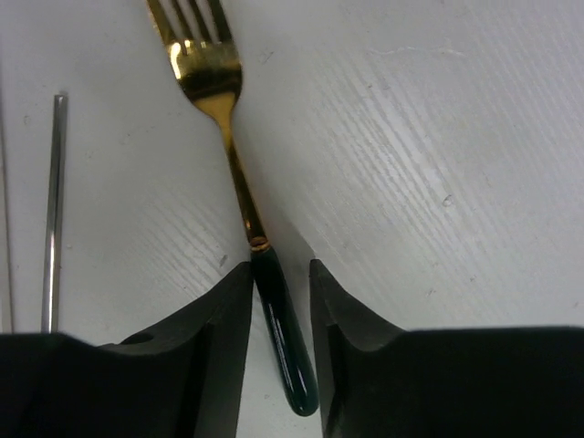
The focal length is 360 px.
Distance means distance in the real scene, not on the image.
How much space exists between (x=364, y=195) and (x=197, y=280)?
0.079m

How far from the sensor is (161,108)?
0.434ft

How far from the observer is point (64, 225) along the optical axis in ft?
0.476

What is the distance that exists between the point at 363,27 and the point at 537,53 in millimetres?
65

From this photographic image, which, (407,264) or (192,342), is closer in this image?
(192,342)

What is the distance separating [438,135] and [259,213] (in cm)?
7.6

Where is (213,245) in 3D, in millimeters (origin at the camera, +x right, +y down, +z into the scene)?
(-33, 10, 149)

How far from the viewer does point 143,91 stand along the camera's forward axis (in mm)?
130

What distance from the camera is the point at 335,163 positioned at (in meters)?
0.140

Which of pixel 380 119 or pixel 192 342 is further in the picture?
pixel 380 119

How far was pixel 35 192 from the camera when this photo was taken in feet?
0.461

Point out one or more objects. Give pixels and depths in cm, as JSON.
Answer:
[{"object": "gold fork", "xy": [209, 77], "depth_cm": 12.8}]

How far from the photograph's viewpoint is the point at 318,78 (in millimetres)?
131

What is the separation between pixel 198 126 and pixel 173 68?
0.83 inches

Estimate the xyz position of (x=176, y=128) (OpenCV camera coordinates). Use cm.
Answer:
(-4.4, -3.5, 13.5)

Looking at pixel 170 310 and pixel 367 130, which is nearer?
pixel 367 130

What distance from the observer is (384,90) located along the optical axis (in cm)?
13.2

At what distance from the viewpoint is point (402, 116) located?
13.5cm
